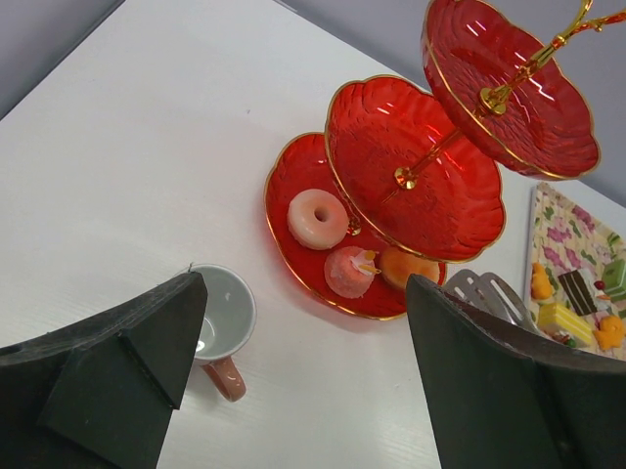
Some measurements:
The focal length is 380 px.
<question>In a copy of this image mirrored top-to-bottom, is the orange bun to the left or right of the cup?
Options: right | left</question>
<answer>right</answer>
<question>Which side of the orange bun is its far side from the gripper, right or left, as the camera sees it?
Options: right | left</question>
<answer>right</answer>
